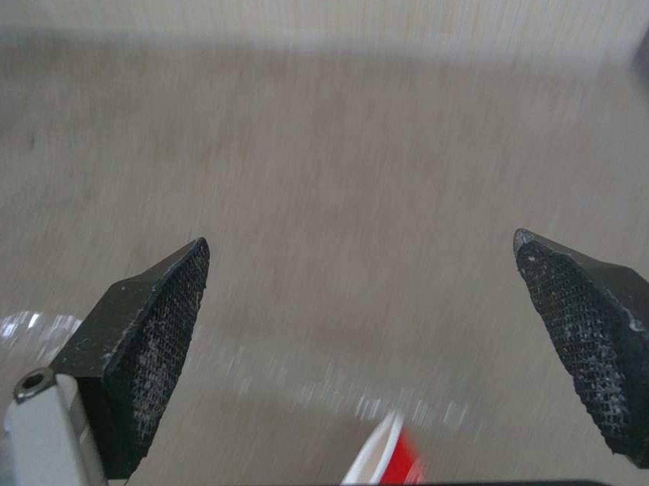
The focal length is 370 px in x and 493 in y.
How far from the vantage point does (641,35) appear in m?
0.505

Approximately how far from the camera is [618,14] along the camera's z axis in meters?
0.489

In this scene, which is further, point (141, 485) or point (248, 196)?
point (248, 196)

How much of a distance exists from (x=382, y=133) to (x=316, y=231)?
0.453 feet

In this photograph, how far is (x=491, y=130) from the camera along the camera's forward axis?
0.443 meters

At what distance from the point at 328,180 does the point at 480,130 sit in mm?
192

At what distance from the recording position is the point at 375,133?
0.448 metres

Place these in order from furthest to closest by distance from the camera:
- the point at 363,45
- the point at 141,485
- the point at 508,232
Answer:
the point at 363,45
the point at 508,232
the point at 141,485

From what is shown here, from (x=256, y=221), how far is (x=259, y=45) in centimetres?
26.6

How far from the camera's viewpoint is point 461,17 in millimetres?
530

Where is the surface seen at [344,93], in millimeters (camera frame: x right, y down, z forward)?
(26, -147, 487)

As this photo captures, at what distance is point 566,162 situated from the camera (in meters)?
0.414

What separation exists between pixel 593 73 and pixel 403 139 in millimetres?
282

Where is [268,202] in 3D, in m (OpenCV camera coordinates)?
(-0.060, -0.032, 0.401)

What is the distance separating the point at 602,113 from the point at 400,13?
282mm

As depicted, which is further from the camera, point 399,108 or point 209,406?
point 399,108

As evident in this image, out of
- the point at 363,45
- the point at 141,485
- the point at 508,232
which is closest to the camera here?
the point at 141,485

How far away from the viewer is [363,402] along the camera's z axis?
295 millimetres

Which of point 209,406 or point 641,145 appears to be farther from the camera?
point 641,145

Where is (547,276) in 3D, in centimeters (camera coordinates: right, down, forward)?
(6.4, 0.7, 10.7)

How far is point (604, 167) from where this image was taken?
0.407 m

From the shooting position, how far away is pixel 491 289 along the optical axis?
34.0 cm

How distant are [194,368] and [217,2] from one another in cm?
45.1
